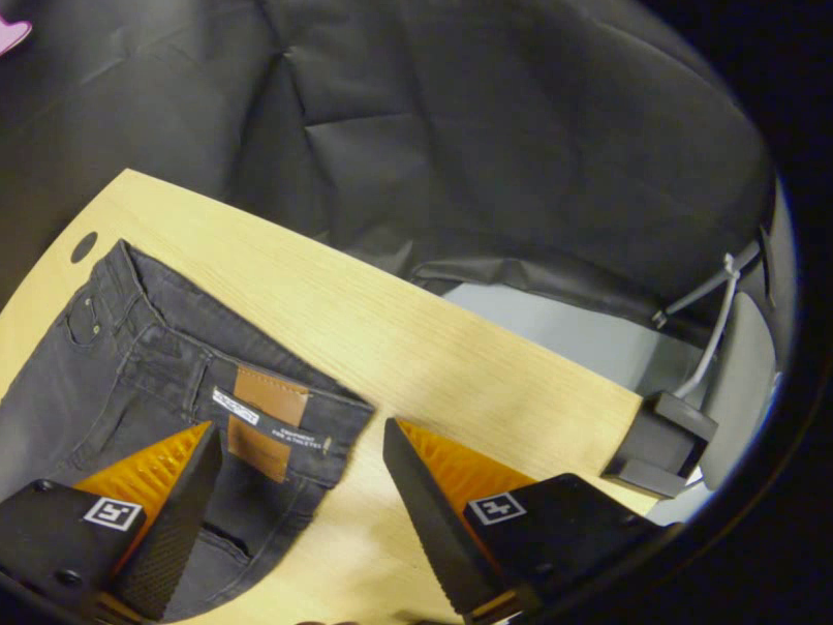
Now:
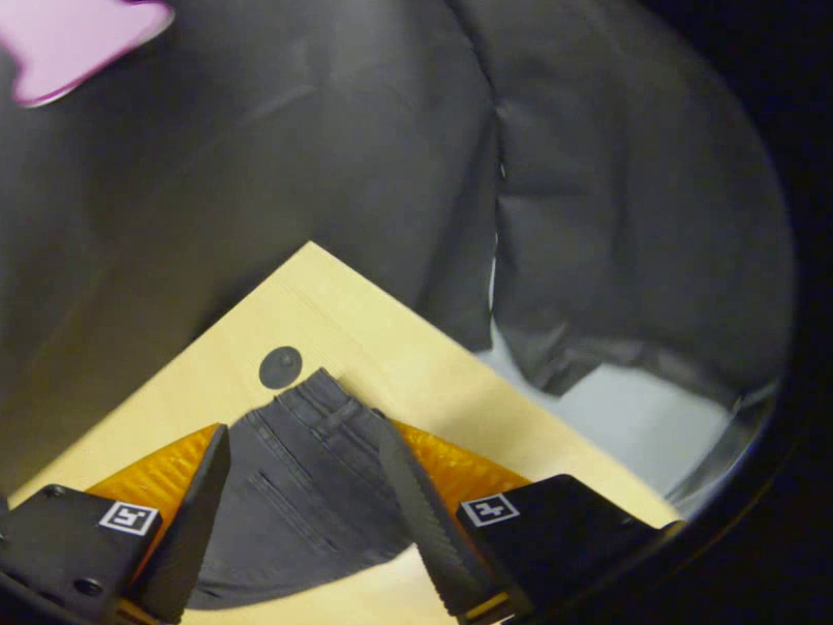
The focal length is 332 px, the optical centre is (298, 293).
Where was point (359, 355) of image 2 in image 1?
[131, 221]
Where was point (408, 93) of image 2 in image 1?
[194, 51]
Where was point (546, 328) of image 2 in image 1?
[391, 248]
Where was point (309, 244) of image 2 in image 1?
[127, 170]
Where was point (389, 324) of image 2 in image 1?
[153, 198]
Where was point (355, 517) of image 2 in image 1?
[99, 317]
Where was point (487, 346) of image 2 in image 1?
hidden
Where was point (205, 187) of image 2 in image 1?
[44, 133]
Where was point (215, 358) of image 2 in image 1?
[52, 260]
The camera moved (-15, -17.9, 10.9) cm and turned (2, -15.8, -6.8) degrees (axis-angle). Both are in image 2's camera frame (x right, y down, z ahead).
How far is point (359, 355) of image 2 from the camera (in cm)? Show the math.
Match in image 1: (131, 221)
Lens distortion: too large to triangulate
Estimated depth: about 31.8 cm
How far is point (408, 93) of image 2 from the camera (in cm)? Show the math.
Match in image 1: (194, 51)
Lens distortion: too large to triangulate
Estimated depth: about 34.7 cm
